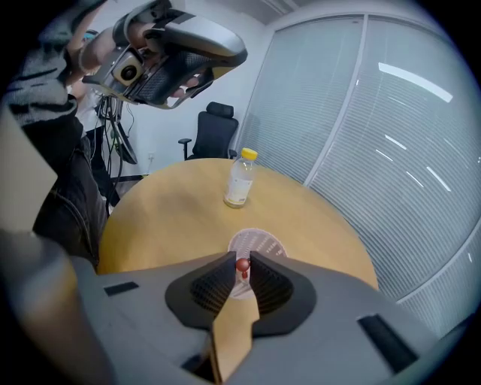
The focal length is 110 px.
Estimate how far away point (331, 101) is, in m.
0.532
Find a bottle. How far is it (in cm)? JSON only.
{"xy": [243, 170], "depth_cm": 29.1}
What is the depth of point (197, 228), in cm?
25.2
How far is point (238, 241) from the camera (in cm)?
16.7
